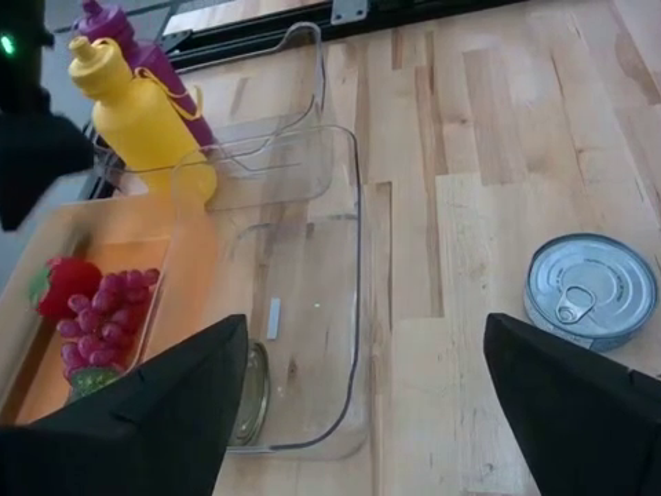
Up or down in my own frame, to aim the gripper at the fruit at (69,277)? down
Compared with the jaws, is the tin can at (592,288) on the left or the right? right
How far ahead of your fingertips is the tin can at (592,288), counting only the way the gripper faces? 19.7 cm
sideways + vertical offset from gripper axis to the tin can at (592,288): 18.0 cm to the right, 7.9 cm down
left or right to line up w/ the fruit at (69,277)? left
